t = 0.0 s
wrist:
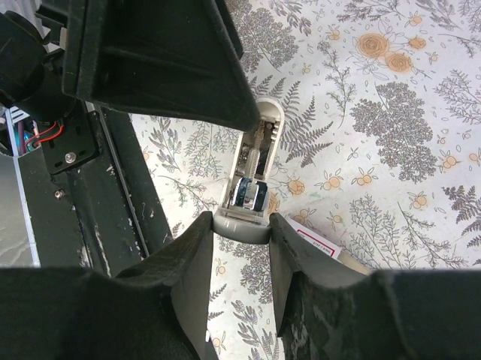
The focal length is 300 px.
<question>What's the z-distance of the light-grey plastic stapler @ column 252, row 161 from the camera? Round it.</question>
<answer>15 centimetres</answer>
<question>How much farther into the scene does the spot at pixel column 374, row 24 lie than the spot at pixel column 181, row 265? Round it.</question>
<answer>31 centimetres</answer>
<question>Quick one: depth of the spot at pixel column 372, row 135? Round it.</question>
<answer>35 centimetres</answer>
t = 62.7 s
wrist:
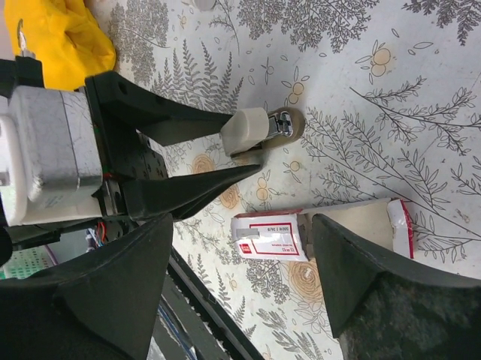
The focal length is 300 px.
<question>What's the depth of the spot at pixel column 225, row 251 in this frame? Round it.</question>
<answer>30 centimetres</answer>
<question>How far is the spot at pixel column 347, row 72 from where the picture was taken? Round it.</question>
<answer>19 centimetres</answer>
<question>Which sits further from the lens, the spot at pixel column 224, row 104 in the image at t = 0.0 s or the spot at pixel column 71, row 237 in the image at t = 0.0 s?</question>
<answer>The spot at pixel column 71, row 237 in the image at t = 0.0 s</answer>
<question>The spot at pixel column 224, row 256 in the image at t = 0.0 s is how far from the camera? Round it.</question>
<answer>33 centimetres</answer>
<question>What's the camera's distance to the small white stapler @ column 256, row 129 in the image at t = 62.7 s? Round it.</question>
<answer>20 centimetres</answer>
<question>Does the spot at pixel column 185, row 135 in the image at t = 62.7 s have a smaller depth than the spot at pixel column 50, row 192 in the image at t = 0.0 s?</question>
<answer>Yes</answer>
